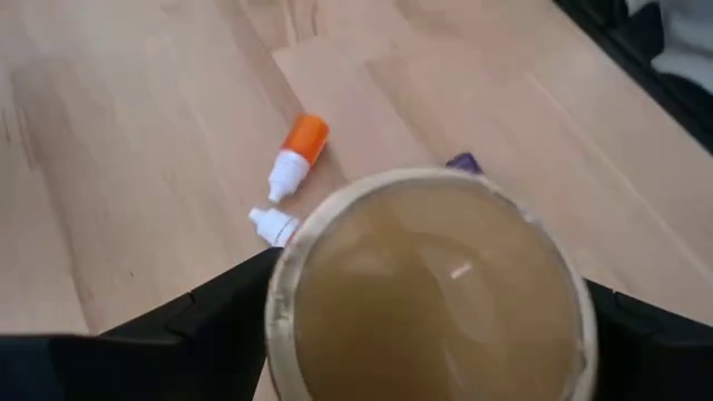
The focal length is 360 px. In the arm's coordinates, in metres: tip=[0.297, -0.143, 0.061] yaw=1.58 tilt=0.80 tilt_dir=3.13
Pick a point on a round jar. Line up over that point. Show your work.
Round jar: pixel (429, 294)
Spot straight below the gripper: (392, 266)
Gap right in the image ≈ 0.003 m
Gap up in the image ≈ -0.017 m
Image right, in the arm's axes = (cos(yaw), sin(yaw)) = (cos(1.58), sin(1.58)) = (-0.009, 1.000)
Image up, in the arm's axes = (-sin(yaw), cos(yaw)) = (-1.000, -0.009)
Move = gap right × image right + gap up × image up = 0.003 × (-0.009, 1.000) + (-0.017) × (-1.000, -0.009) = (0.017, 0.003) m
Target = tip + move = (0.297, -0.143) + (0.017, 0.003) = (0.314, -0.140) m
Distance to move = √(0.017² + 0.003²) = 0.017 m
Already lined up (within 0.02 m)? 0.017 < 0.02, so yes
